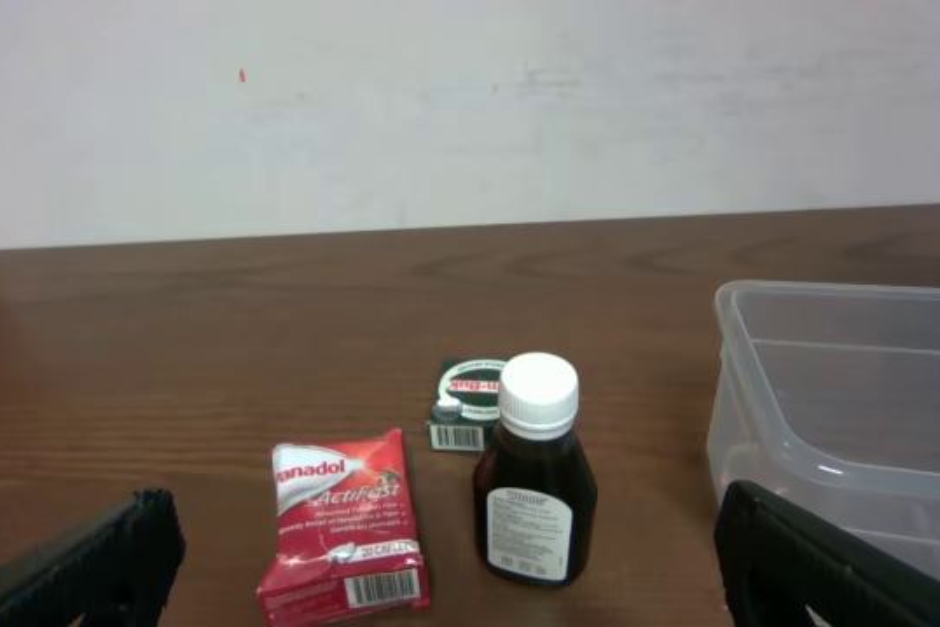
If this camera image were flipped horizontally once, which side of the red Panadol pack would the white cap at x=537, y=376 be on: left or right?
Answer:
Left
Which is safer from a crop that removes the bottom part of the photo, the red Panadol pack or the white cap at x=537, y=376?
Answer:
The white cap
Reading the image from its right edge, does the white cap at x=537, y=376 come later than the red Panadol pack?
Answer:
No
